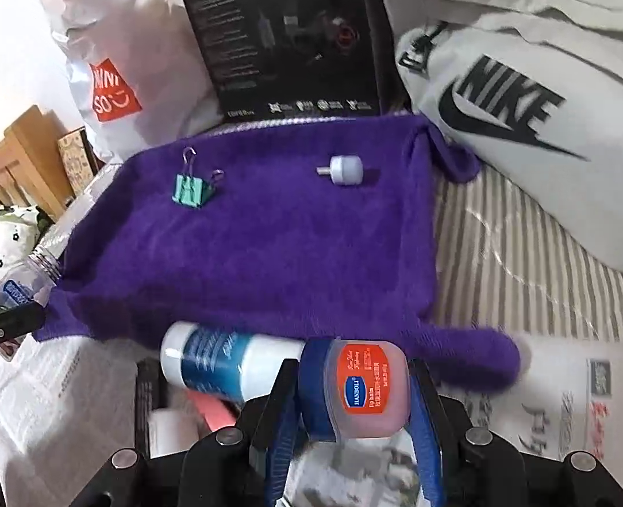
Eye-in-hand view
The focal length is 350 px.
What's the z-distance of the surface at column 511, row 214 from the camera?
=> 23.1cm
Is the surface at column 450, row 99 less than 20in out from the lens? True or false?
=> true
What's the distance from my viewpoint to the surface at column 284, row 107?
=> 39.9cm
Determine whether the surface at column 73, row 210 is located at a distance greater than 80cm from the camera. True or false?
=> false
